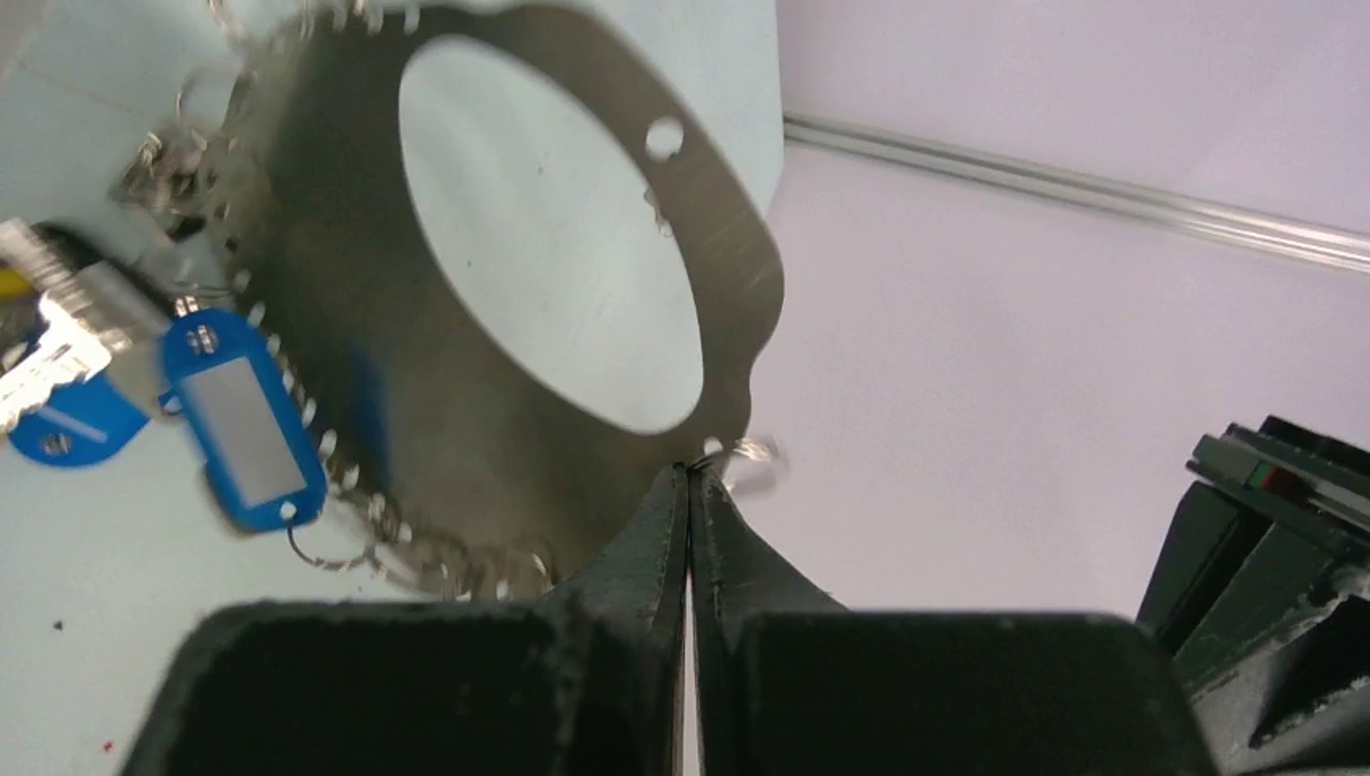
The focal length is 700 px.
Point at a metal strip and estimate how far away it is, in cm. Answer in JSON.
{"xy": [1328, 246], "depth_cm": 75.3}
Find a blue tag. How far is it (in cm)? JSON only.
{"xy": [78, 429], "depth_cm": 17.3}
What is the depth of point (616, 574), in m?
0.083
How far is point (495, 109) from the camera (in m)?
0.299
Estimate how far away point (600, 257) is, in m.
0.448
